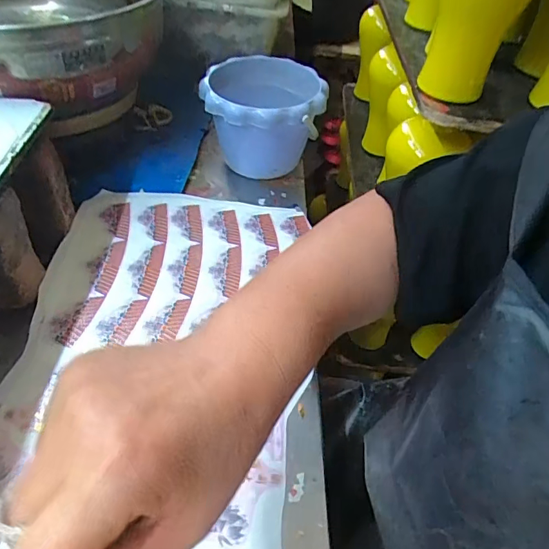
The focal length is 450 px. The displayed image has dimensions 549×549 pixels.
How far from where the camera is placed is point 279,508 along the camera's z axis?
33.2cm

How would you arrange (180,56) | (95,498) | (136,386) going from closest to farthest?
(95,498) < (136,386) < (180,56)

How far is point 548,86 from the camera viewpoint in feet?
1.57

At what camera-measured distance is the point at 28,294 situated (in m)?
0.41

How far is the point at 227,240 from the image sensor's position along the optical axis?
52.9 cm

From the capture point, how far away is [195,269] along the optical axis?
0.49 metres

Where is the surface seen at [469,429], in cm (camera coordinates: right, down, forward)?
(9.2, 7.3, 21.2)

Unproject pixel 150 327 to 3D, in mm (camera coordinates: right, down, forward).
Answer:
(-118, 51, 429)

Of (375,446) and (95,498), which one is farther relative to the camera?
(375,446)

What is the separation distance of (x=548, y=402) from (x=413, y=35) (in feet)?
2.08

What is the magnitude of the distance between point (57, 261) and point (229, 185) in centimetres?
23.6

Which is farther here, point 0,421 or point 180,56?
point 180,56

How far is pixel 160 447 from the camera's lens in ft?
0.51

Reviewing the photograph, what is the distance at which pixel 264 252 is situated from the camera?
0.51m

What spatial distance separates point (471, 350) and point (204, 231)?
1.216ft

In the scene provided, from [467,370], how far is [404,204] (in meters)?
0.13

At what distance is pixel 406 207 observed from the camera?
0.31 metres

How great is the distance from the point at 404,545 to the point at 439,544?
2.9cm

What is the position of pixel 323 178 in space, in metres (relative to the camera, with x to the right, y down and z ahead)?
(0.134, -0.260, 1.224)

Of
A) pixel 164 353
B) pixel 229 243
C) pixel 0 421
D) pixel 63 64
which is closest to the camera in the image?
pixel 164 353

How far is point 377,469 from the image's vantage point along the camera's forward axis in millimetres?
280

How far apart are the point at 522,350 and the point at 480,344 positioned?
0.067 ft

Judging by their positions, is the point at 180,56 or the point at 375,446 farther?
the point at 180,56
